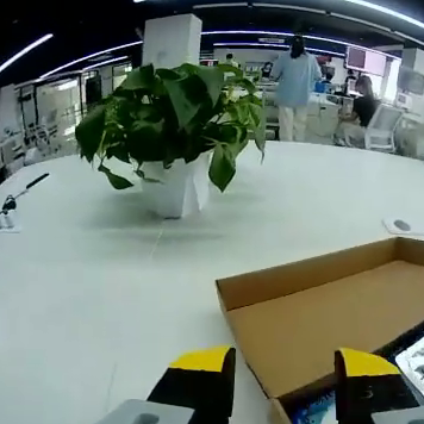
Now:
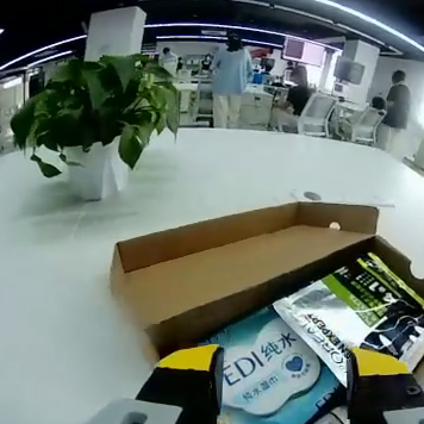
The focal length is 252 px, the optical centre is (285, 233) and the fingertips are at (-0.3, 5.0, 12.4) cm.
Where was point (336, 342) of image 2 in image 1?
out of view
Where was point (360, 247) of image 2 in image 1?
out of view
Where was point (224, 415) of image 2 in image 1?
out of view
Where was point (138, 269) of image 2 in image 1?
[241, 308]
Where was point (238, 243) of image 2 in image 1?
[343, 281]
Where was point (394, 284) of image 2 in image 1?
out of view
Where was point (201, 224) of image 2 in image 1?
[310, 262]
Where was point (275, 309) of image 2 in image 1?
[397, 362]
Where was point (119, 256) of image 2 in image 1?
[220, 294]
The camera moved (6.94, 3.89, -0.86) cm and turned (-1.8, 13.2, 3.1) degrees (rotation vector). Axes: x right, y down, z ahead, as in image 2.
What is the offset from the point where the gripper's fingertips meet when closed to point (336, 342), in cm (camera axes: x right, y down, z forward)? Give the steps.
Same point in image 1: out of view, so can't triangulate
Depth by eye ~ 20.2 cm
Right of the camera ~ 4.5 cm
Down from the camera ~ 9.6 cm
From the fingertips = (right, down, depth) - fingertips = (4.5, 9.6, 20.2) - (-0.3, 5.0, 12.4) = (4.8, 4.6, 7.8) cm
Between the fingers? no
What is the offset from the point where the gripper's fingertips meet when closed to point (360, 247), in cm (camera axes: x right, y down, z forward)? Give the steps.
Same point in image 1: out of view, so can't triangulate
Depth by eye ~ 30.0 cm
Right of the camera ~ 9.2 cm
Down from the camera ~ 1.7 cm
From the fingertips = (right, down, depth) - fingertips = (9.2, 1.7, 30.0) - (-0.3, 5.0, 12.4) = (9.5, -3.3, 17.6) cm
Between the fingers? no
